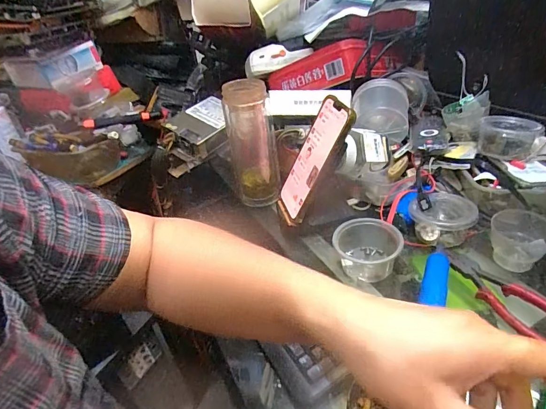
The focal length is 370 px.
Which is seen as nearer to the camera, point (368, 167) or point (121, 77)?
point (368, 167)

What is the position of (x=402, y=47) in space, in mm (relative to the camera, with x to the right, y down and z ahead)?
(210, -254, 581)

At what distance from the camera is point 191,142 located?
2.174 ft

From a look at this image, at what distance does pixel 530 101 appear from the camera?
465 millimetres

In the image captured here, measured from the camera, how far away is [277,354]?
478mm

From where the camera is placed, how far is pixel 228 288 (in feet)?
1.01

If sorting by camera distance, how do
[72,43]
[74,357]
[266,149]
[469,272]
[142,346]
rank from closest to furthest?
1. [74,357]
2. [469,272]
3. [266,149]
4. [72,43]
5. [142,346]

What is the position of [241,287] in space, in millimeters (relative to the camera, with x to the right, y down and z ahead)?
(-25, 66, 300)

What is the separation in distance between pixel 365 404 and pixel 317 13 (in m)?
0.57

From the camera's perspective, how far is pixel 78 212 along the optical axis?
0.30 m

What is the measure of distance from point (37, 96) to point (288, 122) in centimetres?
54.6

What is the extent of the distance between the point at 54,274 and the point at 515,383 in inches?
13.03

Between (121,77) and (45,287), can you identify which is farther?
(121,77)

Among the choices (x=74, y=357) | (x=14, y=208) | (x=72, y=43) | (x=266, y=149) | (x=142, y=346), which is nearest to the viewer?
(x=14, y=208)

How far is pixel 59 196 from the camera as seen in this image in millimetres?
297

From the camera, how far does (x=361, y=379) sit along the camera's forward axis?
232 mm

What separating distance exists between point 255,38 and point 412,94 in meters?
0.28

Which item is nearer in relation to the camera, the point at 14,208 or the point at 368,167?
the point at 14,208

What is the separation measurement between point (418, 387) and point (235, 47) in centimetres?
63.3

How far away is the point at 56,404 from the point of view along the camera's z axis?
0.25m

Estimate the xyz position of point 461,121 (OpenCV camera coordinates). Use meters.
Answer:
(0.273, -0.120, 0.514)

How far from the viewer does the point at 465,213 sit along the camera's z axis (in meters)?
0.43

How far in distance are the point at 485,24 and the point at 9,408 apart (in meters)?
0.64
